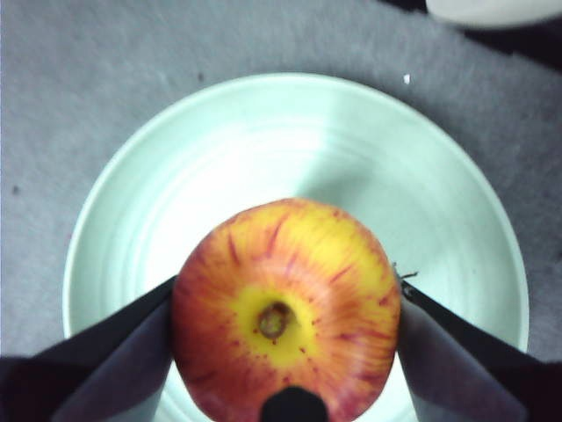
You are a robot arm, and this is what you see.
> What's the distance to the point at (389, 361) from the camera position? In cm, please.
10.5 centimetres
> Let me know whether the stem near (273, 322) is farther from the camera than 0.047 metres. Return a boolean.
true
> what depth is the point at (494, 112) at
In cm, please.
18.7 centimetres
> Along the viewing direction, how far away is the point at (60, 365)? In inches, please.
2.7 inches
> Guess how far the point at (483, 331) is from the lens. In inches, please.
3.8 inches
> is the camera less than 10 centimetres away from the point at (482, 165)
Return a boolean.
false
